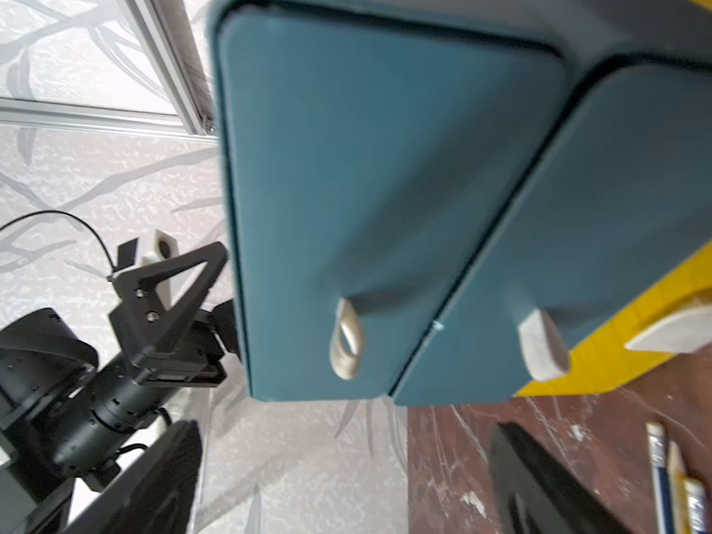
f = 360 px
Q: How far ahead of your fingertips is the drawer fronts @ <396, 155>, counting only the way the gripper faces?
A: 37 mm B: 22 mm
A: B
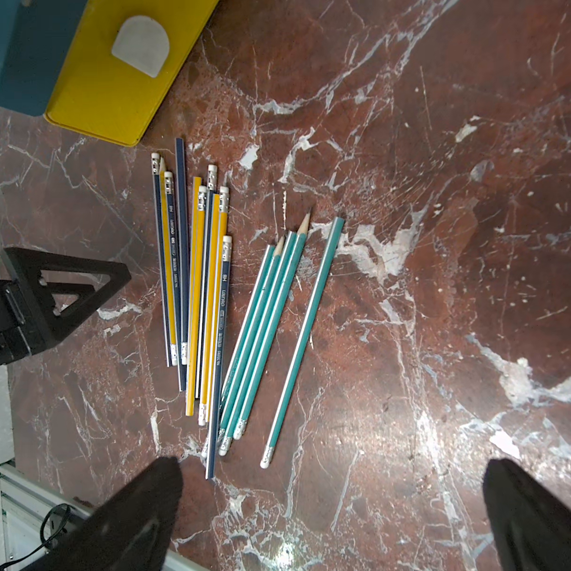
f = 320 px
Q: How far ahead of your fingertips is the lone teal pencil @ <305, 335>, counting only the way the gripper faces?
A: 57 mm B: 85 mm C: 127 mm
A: C
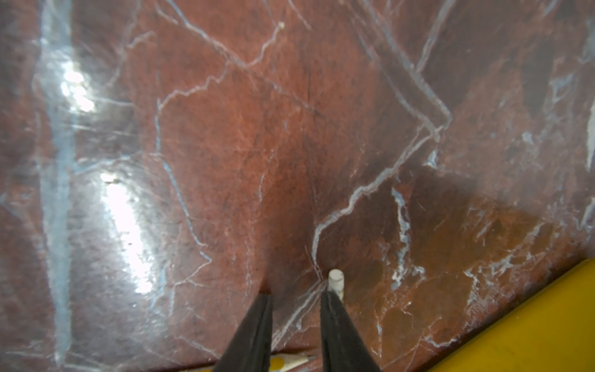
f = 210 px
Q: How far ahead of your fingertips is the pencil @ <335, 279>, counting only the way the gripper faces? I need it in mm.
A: 7 mm.
